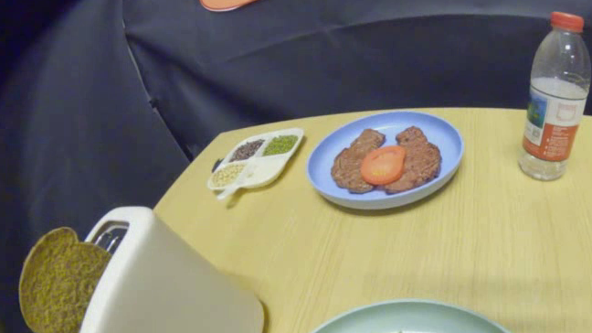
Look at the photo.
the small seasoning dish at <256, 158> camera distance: 20.1 inches
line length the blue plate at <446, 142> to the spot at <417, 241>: 7.1 inches
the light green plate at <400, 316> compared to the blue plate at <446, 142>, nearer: the light green plate
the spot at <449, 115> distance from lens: 17.8 inches
